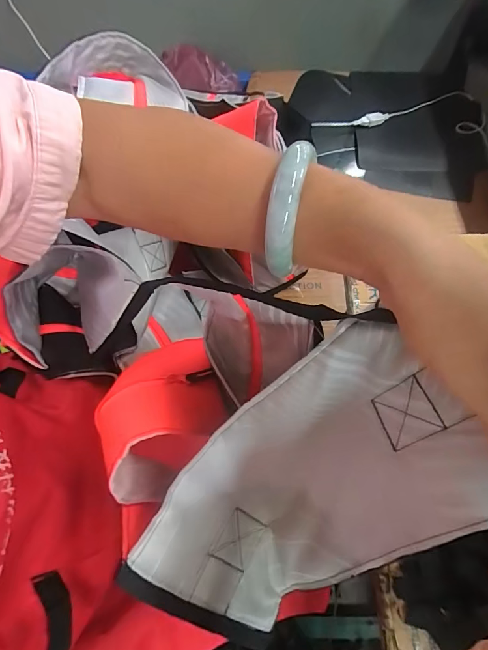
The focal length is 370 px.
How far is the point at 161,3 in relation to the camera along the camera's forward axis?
854 millimetres

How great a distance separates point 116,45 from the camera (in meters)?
0.488

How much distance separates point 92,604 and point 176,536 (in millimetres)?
196

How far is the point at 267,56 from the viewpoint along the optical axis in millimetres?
1031

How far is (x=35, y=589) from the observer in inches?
14.09

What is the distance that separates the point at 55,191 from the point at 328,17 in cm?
100.1

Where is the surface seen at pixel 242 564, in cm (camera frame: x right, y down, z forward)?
(0.0, 17.8, 28.2)

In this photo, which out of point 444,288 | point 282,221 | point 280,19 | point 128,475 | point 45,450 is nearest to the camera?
point 444,288

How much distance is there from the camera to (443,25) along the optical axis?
2.439 ft

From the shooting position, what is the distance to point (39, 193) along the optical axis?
21.9 centimetres

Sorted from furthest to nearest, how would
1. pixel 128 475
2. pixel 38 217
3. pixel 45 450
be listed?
pixel 45 450 → pixel 128 475 → pixel 38 217

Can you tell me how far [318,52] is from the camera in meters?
1.024

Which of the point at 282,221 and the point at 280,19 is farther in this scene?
the point at 280,19

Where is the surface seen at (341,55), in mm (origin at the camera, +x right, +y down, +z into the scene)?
(277, -758, 1015)

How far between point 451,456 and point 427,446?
0.051ft

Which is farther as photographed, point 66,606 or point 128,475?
point 66,606

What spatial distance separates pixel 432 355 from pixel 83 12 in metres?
1.162

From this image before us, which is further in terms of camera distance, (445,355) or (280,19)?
(280,19)

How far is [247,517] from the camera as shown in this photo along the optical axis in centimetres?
28.8

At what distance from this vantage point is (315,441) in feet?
0.816

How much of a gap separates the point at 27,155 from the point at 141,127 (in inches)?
2.40

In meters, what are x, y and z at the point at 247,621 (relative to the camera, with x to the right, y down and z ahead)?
(0.004, 0.218, 0.279)

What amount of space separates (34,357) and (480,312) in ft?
1.341
